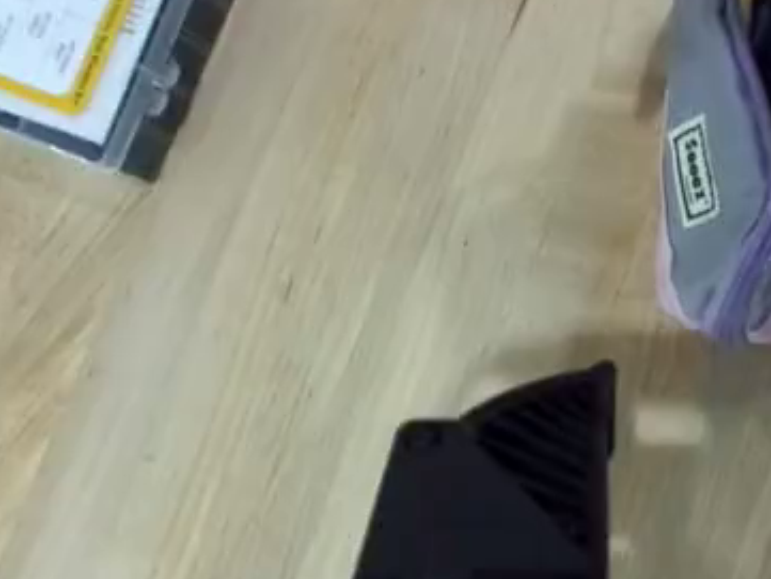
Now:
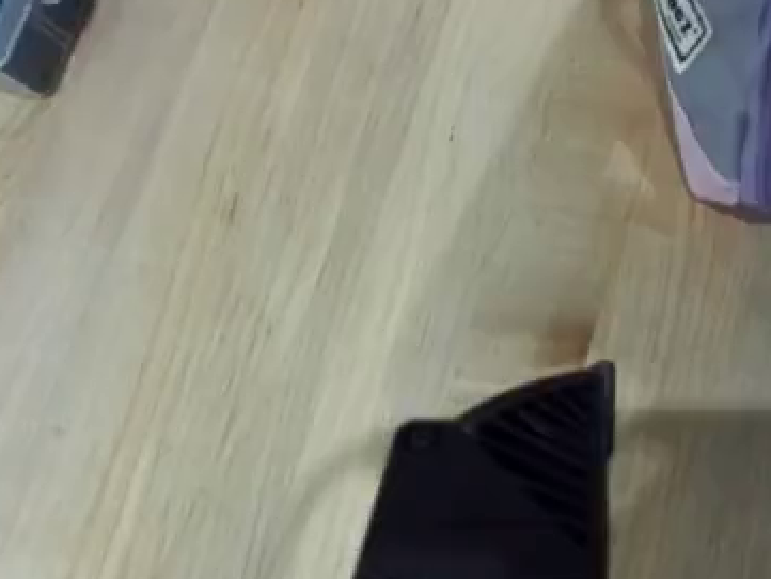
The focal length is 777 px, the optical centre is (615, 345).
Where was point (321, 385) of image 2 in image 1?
[348, 442]
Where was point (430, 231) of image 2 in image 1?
[442, 322]
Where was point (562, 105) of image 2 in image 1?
[560, 221]
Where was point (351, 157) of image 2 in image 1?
[384, 253]
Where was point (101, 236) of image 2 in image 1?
[186, 303]
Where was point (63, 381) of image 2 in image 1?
[153, 419]
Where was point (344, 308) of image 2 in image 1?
[370, 380]
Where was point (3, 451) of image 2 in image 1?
[108, 470]
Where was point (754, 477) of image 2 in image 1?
[686, 553]
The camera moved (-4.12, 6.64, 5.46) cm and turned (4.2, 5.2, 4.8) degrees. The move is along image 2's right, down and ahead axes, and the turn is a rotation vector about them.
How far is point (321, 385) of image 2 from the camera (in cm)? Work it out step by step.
In image 1: (348, 442)
Lens distortion: small
With the camera's turn undone = (348, 442) rotated by (-4.2, -5.2, -4.8) degrees = (274, 531)
Disparity in y = 531 - 385 = 146 px
Pixels from centre = 531 - 345 = 186 px
Depth = (focal length * move down - pixels from centre * move ahead) / disparity = (777 * 6.64 - 186 * 5.46) / 146 = (5159.28 - 1015.56) / 146 = 4143.72 / 146 = 28.4 cm
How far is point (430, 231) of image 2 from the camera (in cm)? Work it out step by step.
In image 1: (442, 322)
Lens distortion: small
With the camera's turn undone = (442, 322) rotated by (-4.2, -5.2, -4.8) degrees = (367, 397)
Disparity in y = 397 - 231 = 166 px
Pixels from centre = 397 - 345 = 52 px
Depth = (focal length * move down - pixels from centre * move ahead) / disparity = (777 * 6.64 - 52 * 5.46) / 166 = (5159.28 - 283.92) / 166 = 4875.36 / 166 = 29.4 cm
